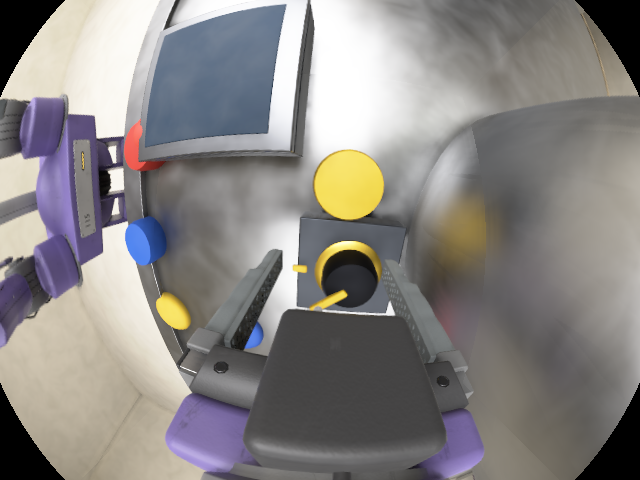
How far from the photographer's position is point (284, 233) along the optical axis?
0.245 metres

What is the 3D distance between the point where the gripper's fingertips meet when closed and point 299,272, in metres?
0.070

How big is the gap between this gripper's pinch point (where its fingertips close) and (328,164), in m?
0.089

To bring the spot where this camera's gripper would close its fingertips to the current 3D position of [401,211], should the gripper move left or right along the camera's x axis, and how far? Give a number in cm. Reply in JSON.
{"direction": "right", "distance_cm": 8.3}

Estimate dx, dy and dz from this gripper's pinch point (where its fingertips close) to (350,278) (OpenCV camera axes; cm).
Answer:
(1.7, 1.5, 1.9)

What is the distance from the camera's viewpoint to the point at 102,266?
1396 mm

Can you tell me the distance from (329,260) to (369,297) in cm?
5.3

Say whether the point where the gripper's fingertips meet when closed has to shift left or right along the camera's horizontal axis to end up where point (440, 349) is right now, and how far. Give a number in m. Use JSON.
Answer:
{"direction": "right", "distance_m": 0.041}

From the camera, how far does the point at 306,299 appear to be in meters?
0.238

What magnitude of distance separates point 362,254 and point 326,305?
0.060 metres

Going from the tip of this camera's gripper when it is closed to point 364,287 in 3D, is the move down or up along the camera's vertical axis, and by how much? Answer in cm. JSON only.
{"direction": "down", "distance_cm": 2.4}

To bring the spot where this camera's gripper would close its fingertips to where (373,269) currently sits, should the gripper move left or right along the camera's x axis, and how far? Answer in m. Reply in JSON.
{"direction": "right", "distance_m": 0.039}

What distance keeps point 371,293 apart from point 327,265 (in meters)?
0.050

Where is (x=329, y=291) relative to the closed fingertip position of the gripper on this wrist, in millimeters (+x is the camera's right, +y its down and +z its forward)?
(-2, 29, 27)

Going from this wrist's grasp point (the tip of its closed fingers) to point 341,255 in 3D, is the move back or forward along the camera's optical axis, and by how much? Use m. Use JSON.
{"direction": "forward", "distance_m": 0.031}

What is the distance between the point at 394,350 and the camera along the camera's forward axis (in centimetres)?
3.7

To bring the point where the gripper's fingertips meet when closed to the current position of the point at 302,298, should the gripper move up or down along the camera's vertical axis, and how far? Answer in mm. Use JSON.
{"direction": "down", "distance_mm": 48}

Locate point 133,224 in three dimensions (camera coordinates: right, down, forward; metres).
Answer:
(-0.265, -0.022, 0.217)

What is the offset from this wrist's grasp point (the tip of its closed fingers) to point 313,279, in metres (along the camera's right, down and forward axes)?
(-0.018, 0.024, 0.061)

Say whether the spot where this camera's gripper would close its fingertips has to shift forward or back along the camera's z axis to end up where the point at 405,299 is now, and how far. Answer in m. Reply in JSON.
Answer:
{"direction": "back", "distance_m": 0.057}
